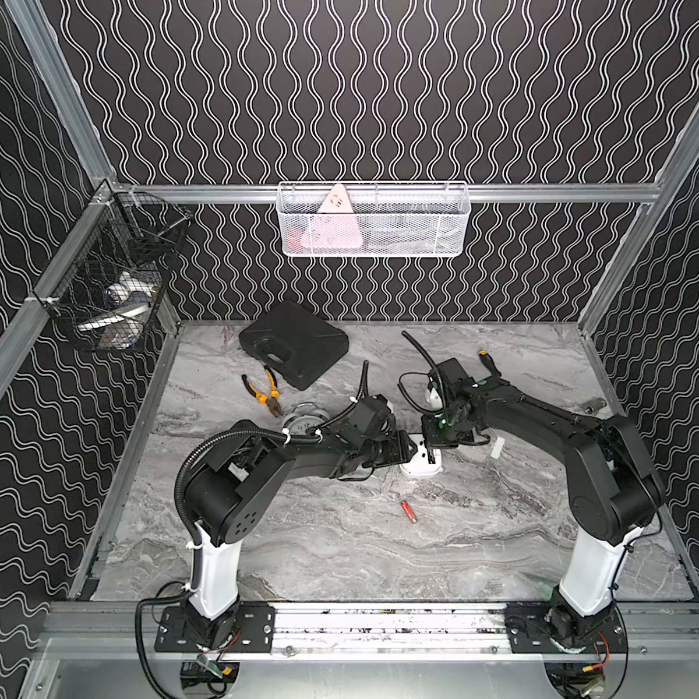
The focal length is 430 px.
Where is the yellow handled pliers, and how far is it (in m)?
(272, 402), 1.055 m
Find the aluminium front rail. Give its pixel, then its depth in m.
(305, 632), 0.769 m
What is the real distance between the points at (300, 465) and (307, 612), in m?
0.368
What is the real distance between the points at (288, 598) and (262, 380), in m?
0.514
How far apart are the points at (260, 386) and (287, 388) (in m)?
0.071
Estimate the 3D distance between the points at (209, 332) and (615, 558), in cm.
104.9
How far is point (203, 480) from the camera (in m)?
0.525
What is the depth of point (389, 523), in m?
0.882
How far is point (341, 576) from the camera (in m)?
0.823
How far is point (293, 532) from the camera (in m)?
0.872
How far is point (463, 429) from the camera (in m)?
0.812
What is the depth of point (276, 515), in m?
0.890
